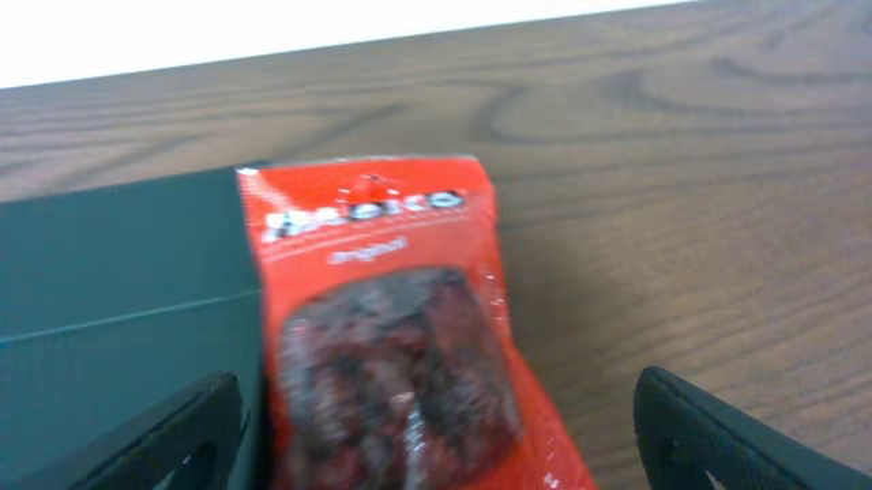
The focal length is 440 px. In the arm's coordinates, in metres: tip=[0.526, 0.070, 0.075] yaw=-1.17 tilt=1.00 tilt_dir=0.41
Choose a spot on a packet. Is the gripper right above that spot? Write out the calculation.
Packet: at (413, 409)
Going straight down, the gripper lands at: (432, 444)
Offset right in the image ≈ -0.006 m
Offset up in the image ≈ 0.011 m
Image right, in the arm's axes = (cos(yaw), sin(yaw)) = (cos(-1.17), sin(-1.17)) = (0.390, -0.921)
Image up, in the arm's axes = (-sin(yaw), cos(yaw)) = (0.921, 0.390)
Move = offset right · image right + offset up · image up = -0.006 · (0.390, -0.921) + 0.011 · (0.921, 0.390) = (0.008, 0.010) m
Target = tip + move = (0.526, 0.070) + (0.008, 0.010) = (0.534, 0.080) m
Distance to move = √(0.008² + 0.010²) = 0.013 m
Lined up (within 0.02 m)? 0.013 < 0.02, so yes
